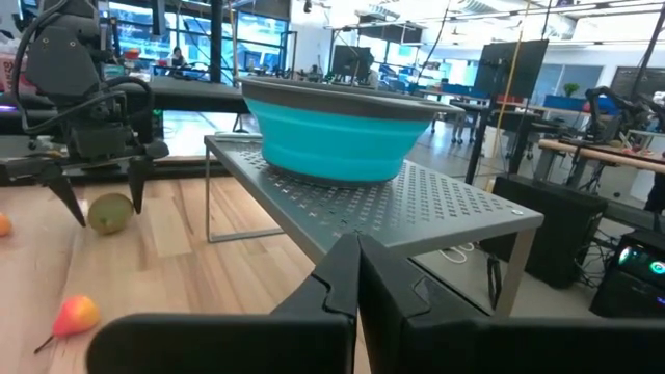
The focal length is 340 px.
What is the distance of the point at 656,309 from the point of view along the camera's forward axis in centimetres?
163.7

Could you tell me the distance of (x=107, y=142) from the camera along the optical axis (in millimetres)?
435

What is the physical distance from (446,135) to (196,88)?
5050 mm

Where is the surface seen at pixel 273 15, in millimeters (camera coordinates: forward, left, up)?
(4320, 721, 2250)

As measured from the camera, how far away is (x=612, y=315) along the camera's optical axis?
176.4 cm

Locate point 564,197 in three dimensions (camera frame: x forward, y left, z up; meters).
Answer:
(1.979, -1.393, -0.049)

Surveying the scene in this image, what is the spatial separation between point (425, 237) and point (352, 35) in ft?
15.781

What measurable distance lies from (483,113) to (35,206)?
296.0 cm

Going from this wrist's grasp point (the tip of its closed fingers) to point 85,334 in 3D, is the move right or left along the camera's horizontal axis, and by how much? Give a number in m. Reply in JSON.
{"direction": "left", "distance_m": 0.232}

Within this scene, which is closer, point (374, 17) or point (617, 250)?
point (617, 250)

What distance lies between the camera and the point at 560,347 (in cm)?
3.4

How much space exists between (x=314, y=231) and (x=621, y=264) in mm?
2202

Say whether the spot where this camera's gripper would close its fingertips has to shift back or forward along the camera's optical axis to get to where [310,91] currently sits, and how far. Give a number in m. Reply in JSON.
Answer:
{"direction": "forward", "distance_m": 0.127}

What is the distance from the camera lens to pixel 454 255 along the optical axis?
7.348ft

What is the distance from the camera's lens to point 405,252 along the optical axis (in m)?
0.222

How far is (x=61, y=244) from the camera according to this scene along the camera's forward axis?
1.405 ft

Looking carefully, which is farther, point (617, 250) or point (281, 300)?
point (617, 250)

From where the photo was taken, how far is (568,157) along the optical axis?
2.542 meters

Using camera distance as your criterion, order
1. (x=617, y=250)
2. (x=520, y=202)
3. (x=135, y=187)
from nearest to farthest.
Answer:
(x=135, y=187) < (x=617, y=250) < (x=520, y=202)

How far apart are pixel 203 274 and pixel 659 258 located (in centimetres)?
217.6

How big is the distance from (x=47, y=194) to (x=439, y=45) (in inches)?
190.29

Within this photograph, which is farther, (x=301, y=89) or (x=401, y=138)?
(x=401, y=138)

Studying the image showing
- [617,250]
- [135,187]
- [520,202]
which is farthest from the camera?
[520,202]

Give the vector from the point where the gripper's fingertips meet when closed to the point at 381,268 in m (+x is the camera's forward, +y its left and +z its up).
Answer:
(-0.030, -0.002, 0.000)

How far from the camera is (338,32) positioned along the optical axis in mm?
4476

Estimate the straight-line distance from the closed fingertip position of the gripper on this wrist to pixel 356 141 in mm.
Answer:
162

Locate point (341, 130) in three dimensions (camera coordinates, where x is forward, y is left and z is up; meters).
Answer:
(0.253, -0.009, 0.044)
